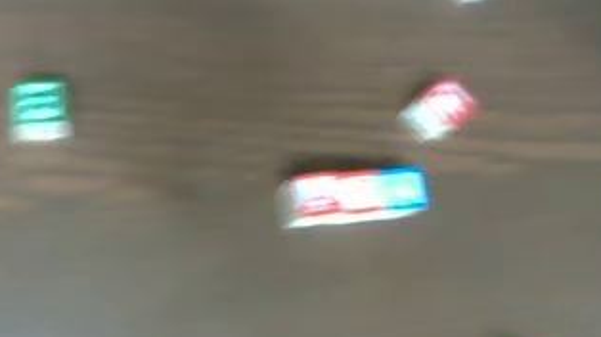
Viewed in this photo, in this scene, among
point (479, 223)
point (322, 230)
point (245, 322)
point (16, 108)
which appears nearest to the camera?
point (16, 108)

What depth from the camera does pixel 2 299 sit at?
37.1 centimetres

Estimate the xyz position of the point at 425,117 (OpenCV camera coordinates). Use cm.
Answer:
(9.1, -3.6, 47.8)

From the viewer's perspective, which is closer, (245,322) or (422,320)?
(245,322)

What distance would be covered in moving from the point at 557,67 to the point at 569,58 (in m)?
0.016

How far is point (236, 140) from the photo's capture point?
1.472ft

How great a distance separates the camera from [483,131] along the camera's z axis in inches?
20.19

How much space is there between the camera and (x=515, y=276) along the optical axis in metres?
0.484

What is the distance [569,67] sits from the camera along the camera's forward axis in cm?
55.6

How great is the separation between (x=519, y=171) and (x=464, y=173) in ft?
0.160

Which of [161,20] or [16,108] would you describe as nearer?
[16,108]

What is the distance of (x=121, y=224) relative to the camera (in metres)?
0.407

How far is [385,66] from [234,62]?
12.1cm

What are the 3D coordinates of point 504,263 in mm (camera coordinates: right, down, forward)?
(152, 72, 484)

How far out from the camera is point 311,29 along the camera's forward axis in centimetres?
49.4

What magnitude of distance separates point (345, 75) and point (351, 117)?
0.034 metres

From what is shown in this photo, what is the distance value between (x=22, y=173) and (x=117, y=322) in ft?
0.387

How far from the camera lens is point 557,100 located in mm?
543

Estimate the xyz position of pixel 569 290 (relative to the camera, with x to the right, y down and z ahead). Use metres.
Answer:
(0.204, 0.094, 0.494)

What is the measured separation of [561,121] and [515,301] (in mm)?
159

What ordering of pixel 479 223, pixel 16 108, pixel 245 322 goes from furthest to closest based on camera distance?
pixel 479 223 → pixel 245 322 → pixel 16 108

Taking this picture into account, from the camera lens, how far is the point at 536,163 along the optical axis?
518 mm

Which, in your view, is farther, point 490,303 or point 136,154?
point 490,303
